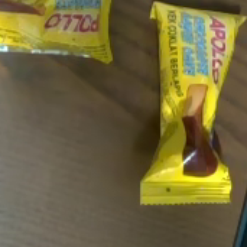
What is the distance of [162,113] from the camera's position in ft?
0.86

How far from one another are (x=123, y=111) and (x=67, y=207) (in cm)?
6.0

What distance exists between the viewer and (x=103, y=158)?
0.26m

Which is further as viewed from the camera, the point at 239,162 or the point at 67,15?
the point at 239,162

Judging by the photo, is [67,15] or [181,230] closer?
[67,15]

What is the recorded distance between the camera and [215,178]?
0.25 m

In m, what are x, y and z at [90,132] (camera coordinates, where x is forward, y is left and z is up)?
(0.255, 0.019, -0.004)

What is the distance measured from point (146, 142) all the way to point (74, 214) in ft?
0.18

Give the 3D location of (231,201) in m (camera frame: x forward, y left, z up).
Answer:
(0.289, -0.064, -0.046)

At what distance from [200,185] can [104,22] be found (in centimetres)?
9.7

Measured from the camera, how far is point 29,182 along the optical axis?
0.25m

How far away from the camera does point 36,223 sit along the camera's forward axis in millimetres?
250

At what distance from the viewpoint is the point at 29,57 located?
241 millimetres

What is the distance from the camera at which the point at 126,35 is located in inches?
10.15

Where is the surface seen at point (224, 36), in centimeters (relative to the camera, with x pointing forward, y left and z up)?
(25.3, -5.4, 4.7)

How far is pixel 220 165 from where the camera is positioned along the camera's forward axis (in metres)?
0.25

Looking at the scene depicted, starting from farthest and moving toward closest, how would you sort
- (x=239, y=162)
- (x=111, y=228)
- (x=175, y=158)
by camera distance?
(x=239, y=162), (x=111, y=228), (x=175, y=158)

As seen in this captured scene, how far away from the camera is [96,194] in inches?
10.23

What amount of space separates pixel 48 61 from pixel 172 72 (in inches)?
2.57

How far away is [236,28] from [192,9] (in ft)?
0.09

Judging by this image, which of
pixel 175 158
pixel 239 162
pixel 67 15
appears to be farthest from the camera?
pixel 239 162

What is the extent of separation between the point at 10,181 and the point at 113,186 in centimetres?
5.6
